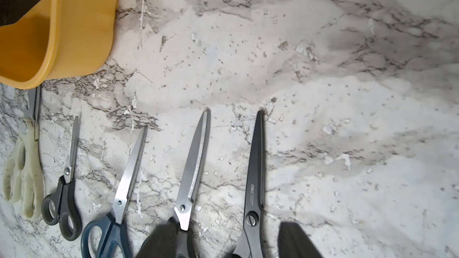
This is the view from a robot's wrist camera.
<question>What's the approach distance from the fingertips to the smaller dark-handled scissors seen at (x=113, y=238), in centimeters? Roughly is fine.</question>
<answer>around 10 cm</answer>
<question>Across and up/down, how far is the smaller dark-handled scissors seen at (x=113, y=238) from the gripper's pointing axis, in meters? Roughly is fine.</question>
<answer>left by 0.11 m, down by 0.14 m</answer>
